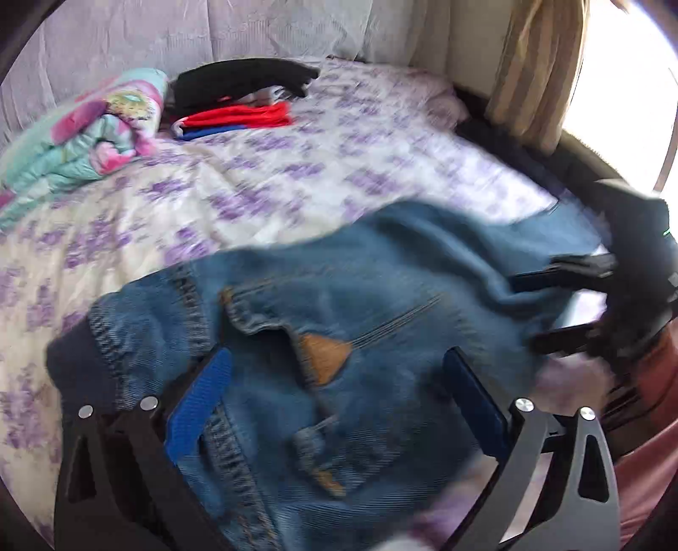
Any jeans in view?
yes
The spot at column 420, row 251 vs the spot at column 235, row 356: how much deeper into the scene is the first (millimetres)? A rough figure will do.
76
how far away is the spot at column 246, row 79 from the spot at column 421, row 85
[millimetres] A rough figure will do.
603
